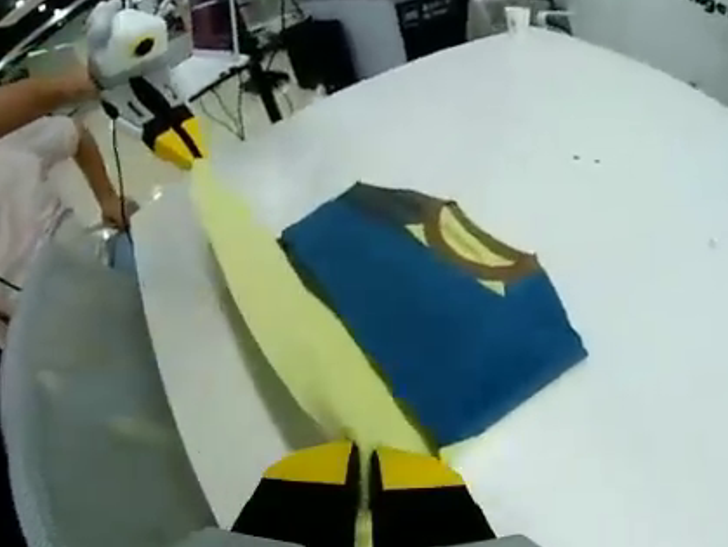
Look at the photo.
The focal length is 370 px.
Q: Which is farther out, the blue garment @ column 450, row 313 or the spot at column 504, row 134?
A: The spot at column 504, row 134.
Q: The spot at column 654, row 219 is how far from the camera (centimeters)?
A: 34.7 cm.
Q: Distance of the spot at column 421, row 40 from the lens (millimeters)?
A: 1956 mm.
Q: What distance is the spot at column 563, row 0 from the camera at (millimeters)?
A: 1390 mm.
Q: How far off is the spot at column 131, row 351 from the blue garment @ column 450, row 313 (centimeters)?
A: 36.9 cm.
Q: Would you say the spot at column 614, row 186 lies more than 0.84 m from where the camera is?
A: No.
